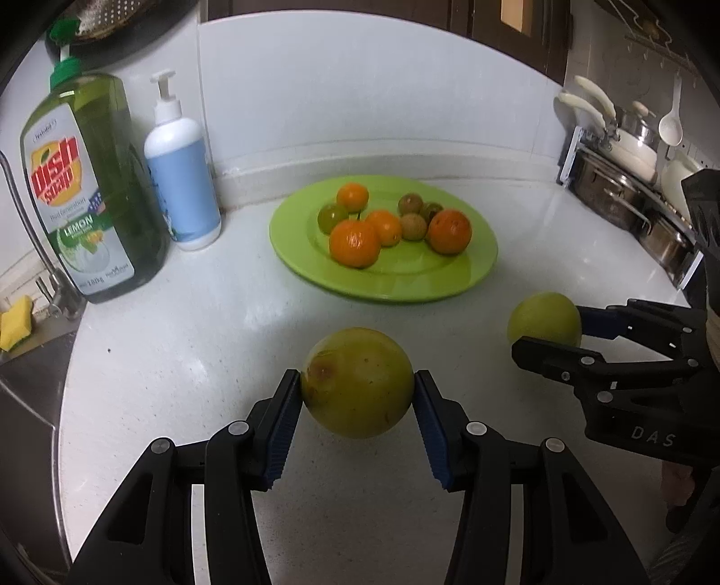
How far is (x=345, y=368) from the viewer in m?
0.10

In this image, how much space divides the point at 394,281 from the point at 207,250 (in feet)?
0.62

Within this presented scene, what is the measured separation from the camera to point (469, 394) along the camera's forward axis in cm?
15.6

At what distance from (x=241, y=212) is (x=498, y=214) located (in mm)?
334

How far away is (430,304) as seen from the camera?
20.7 centimetres

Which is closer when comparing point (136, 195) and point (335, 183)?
point (136, 195)

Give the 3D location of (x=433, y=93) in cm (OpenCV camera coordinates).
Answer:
(10.9, -30.1, 29.6)

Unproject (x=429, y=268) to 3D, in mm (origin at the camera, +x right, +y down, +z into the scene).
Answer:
(62, -31, 226)

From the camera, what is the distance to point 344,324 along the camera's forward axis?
0.626 ft

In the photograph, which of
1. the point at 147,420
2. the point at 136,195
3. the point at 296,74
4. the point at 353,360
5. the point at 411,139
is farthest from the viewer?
the point at 411,139

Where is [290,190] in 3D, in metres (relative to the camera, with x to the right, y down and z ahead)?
(-0.084, -0.147, 0.324)

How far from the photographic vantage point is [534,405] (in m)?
0.15

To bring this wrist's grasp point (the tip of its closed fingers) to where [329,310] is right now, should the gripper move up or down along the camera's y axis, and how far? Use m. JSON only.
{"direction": "up", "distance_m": 0.031}

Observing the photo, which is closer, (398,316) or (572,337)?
(572,337)

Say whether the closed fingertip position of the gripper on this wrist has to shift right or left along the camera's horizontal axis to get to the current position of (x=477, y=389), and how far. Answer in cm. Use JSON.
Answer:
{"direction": "right", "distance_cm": 7.7}

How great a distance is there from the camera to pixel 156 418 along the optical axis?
132mm

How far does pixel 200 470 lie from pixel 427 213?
0.27 meters

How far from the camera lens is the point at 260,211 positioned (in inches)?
11.89

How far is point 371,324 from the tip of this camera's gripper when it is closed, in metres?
0.07

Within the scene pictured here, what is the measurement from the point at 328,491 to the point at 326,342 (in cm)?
7.9

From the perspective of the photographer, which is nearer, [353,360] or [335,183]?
[353,360]

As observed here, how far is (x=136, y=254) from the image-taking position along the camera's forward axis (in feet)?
0.62

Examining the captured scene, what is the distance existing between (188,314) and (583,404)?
0.840 feet

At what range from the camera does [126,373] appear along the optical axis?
14.9cm

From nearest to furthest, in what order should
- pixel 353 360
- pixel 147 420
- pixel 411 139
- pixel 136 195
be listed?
pixel 353 360 < pixel 147 420 < pixel 136 195 < pixel 411 139

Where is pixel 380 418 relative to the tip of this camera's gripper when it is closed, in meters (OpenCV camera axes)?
(0.009, 0.008, -0.033)

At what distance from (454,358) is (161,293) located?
249 mm
